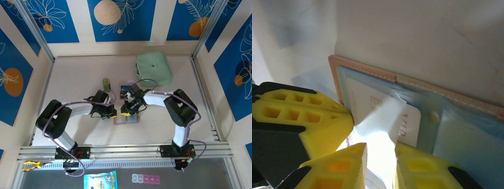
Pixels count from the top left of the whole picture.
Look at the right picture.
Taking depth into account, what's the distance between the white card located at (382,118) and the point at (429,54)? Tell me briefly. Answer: 4.6 centimeters
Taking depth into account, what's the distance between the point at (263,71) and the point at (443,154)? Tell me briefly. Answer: 37.7 centimeters
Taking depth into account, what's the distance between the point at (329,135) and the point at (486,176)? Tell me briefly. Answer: 8.7 centimeters
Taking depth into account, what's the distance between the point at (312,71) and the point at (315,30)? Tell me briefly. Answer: 4.9 centimeters
